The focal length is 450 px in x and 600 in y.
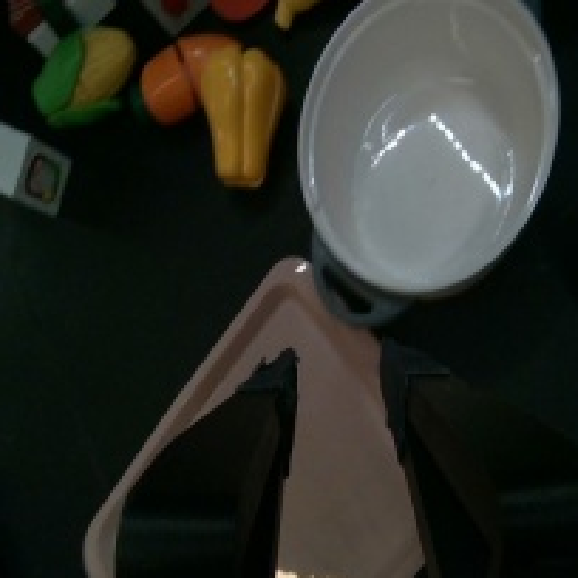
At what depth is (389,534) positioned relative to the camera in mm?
236

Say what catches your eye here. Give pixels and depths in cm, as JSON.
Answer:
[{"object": "plate", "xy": [335, 522], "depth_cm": 25.1}, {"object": "white pot", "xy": [429, 131], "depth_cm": 26.3}]

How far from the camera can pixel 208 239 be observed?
1.073 ft

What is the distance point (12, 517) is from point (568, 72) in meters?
0.464

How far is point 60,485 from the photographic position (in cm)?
35.2

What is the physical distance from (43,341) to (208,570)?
1.235ft

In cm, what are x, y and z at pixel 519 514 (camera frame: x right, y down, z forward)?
(3.7, 2.7, 6.7)

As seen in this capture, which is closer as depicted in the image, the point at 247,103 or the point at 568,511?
the point at 568,511

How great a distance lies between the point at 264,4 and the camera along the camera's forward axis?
0.335 m

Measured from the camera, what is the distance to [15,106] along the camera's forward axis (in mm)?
473

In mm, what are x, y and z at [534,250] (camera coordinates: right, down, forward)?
(130, -15, 229)

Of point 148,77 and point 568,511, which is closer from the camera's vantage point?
point 568,511

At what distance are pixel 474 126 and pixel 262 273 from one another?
148mm

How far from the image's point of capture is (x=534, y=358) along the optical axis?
0.219 meters

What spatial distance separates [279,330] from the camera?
290mm

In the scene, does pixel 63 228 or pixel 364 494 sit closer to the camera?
pixel 364 494

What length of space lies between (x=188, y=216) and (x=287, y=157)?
0.085 metres

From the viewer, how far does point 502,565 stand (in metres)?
0.068
